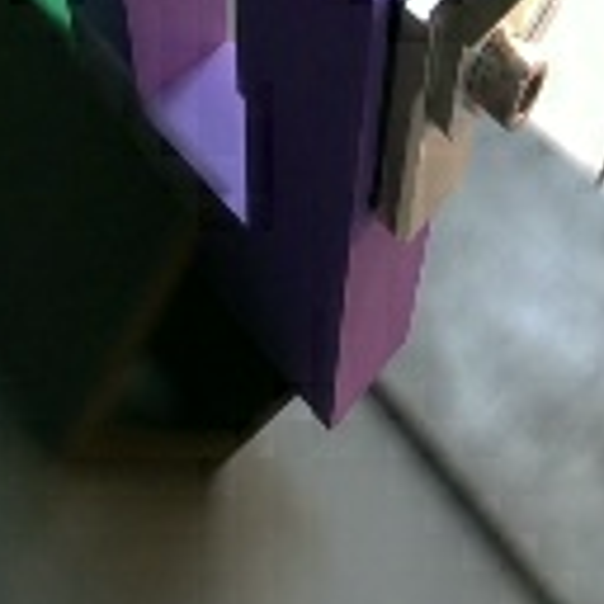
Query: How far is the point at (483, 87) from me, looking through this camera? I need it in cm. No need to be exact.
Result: about 11 cm
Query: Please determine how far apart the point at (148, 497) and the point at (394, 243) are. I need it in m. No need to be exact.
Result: about 0.06 m
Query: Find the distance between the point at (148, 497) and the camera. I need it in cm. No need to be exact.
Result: about 15 cm
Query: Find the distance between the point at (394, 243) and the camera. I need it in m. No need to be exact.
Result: about 0.15 m
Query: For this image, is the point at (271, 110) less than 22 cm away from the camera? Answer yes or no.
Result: yes
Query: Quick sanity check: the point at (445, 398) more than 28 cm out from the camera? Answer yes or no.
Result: yes
